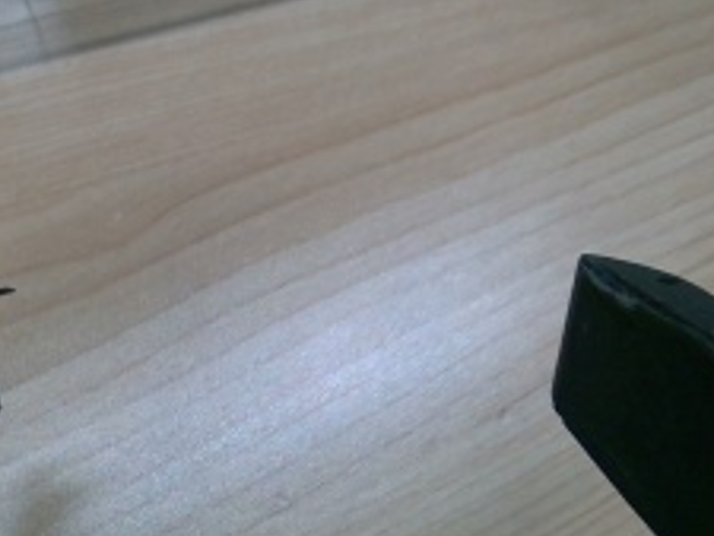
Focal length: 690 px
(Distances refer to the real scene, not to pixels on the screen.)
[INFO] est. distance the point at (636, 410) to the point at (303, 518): 64 mm.
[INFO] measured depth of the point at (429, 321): 158 mm.
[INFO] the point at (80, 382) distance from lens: 130 mm.
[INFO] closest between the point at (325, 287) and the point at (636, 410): The point at (636, 410).
